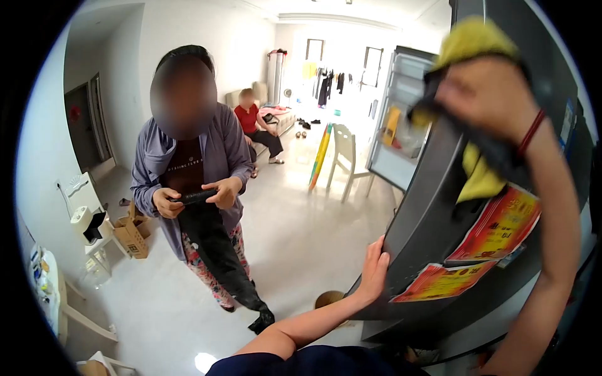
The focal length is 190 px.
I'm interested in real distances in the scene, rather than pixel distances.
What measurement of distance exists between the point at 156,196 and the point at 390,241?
1.992 ft

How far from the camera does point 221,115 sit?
62.5cm

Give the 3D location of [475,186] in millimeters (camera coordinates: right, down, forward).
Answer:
(209, -3, 176)

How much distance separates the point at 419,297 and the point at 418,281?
0.123 metres

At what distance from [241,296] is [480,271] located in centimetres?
109.2

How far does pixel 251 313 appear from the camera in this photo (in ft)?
3.884

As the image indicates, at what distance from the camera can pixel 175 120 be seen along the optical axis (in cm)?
44.2

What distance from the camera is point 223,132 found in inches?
25.47

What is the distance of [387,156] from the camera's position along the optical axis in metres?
1.255

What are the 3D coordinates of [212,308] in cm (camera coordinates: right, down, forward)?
(-76.8, 94.9, 117.2)

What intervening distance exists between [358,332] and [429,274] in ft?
4.096

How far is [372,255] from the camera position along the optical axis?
1.261 ft

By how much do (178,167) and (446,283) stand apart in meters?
0.917

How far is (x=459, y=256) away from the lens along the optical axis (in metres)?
0.296

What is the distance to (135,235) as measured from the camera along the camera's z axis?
4.087ft

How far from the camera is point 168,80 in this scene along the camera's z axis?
357 mm

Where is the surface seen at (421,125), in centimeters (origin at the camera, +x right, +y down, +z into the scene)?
(14.6, -8.3, 21.3)
